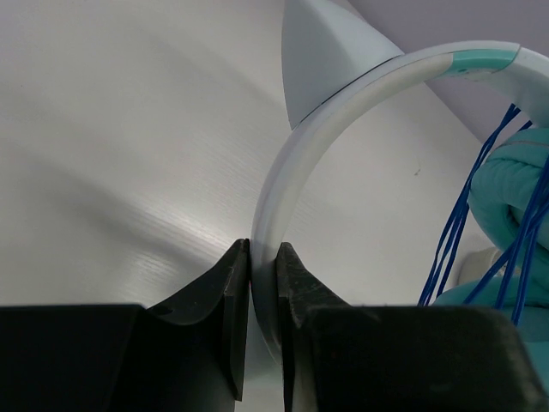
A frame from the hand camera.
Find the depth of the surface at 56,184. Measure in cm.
21.6
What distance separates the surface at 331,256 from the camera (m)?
0.339
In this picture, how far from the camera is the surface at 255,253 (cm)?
11.7
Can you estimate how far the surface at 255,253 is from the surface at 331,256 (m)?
0.232
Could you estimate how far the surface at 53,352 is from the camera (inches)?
1.2
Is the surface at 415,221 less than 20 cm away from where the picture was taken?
no
